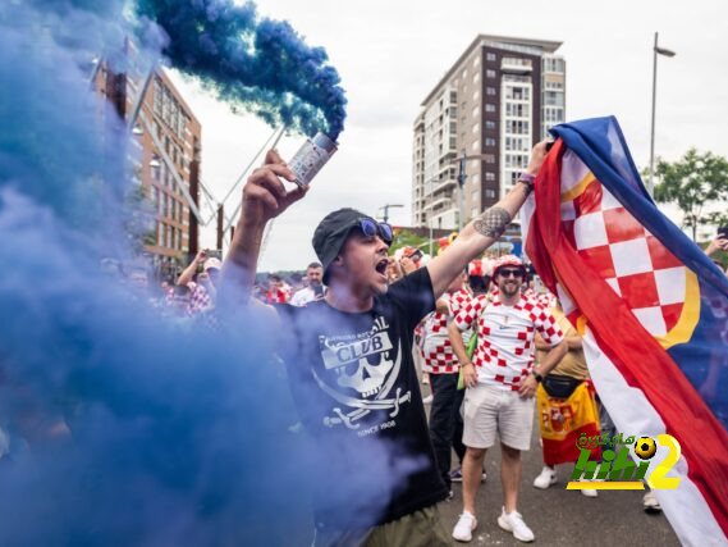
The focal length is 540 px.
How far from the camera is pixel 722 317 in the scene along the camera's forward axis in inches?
97.7

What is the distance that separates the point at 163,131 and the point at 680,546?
4434 mm

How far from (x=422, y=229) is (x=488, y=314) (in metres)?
59.5

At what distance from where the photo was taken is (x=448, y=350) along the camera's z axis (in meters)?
5.15

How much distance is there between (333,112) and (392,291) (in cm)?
80

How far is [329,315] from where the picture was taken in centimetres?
215

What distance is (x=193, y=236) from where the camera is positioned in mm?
2612

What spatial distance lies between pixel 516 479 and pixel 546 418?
998mm

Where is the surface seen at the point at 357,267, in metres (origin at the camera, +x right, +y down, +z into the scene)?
(-0.03, -0.03, 2.18)

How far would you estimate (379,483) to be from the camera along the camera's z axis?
1.99 metres

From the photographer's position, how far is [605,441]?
540cm

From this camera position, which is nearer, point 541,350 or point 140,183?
point 140,183

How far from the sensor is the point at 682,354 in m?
2.49

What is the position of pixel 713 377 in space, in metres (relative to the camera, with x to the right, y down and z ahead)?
(1.55, 0.46, 2.42)

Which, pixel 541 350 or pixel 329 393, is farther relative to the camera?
pixel 541 350

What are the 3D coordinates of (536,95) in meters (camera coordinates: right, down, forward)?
(22.73, -23.40, 71.44)

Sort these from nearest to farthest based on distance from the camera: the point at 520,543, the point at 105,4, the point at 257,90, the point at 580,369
the point at 105,4 → the point at 257,90 → the point at 520,543 → the point at 580,369

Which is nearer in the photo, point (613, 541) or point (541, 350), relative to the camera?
point (613, 541)

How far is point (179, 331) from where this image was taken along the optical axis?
1977mm

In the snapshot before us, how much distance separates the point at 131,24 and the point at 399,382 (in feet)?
5.40

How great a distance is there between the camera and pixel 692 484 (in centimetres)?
231

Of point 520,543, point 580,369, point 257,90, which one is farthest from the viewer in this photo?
point 580,369

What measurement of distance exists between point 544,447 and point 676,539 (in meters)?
1.32
